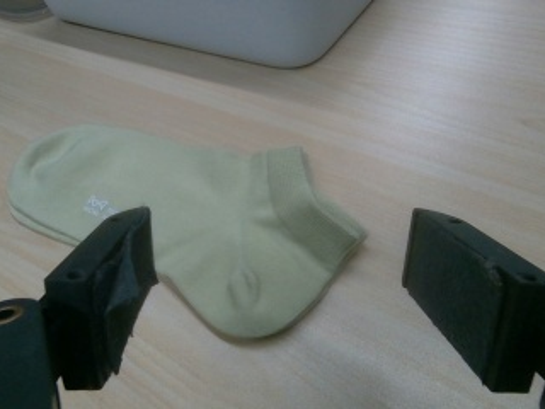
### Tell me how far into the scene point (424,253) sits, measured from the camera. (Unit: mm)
approx. 93 mm

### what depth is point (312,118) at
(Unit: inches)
approx. 9 in

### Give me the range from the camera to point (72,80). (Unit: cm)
approx. 28 cm

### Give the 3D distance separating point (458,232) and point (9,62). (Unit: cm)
approx. 37 cm

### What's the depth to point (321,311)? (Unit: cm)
approx. 15 cm

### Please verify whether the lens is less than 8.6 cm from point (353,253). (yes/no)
no

